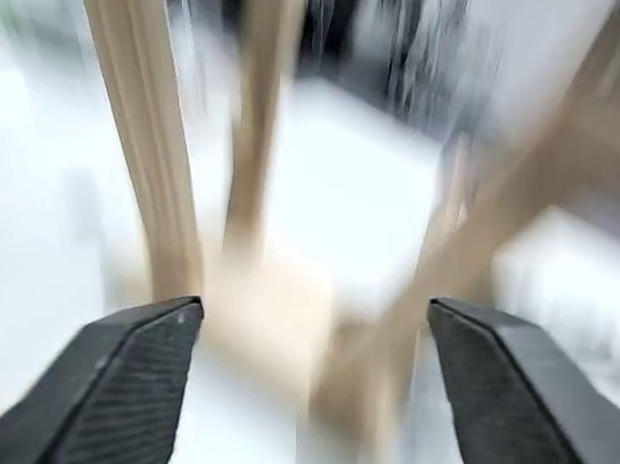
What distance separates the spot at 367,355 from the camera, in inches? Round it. 9 inches
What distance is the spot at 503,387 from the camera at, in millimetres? 61 millimetres
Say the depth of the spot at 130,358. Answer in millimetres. 64 millimetres
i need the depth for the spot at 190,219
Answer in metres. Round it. 0.25 metres
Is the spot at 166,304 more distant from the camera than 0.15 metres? No
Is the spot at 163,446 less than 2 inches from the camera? No
